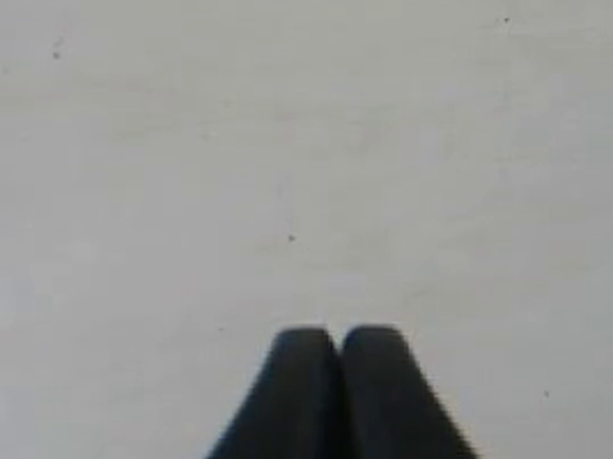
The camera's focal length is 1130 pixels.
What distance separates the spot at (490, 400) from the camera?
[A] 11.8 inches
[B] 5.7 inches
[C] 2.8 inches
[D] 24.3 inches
[A]
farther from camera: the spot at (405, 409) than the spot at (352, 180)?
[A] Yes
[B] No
[B]
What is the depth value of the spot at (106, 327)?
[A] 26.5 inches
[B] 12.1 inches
[B]
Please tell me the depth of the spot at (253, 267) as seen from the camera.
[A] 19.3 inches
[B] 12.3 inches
[B]
